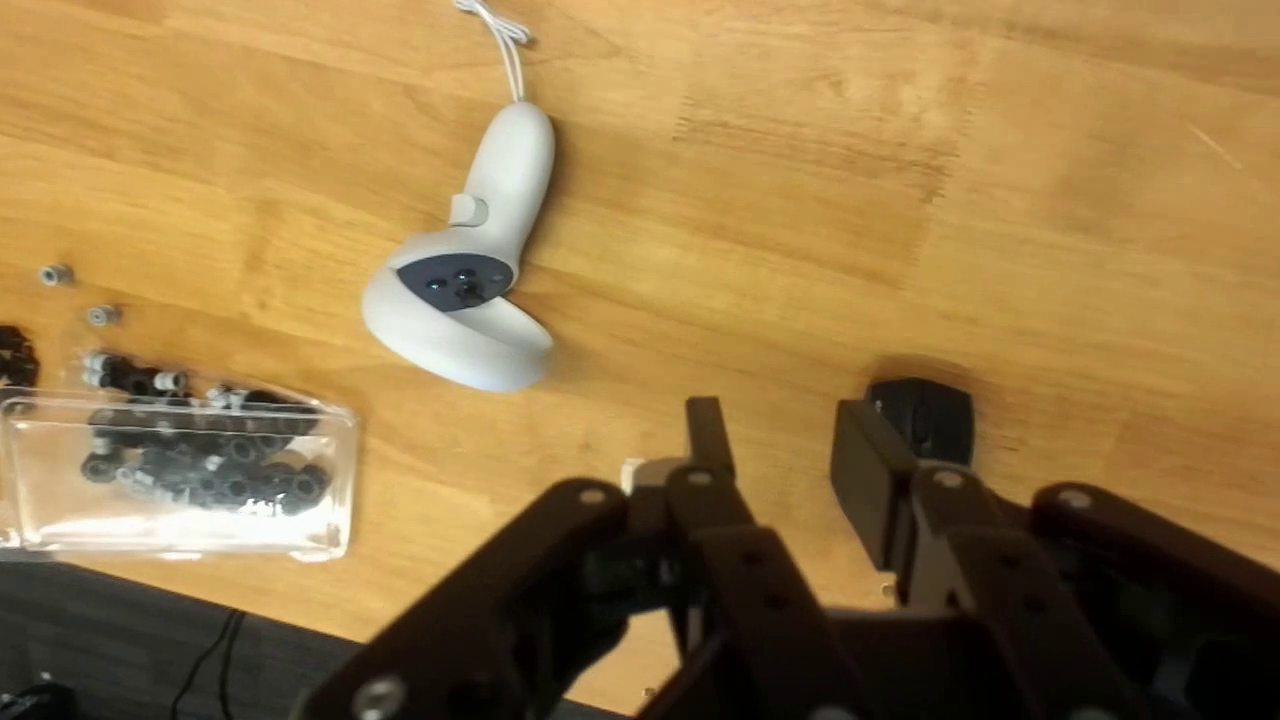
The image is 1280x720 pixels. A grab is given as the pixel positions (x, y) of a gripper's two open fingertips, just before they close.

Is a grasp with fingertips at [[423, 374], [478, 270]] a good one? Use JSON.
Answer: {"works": true}

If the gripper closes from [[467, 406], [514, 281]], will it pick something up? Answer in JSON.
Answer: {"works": true}

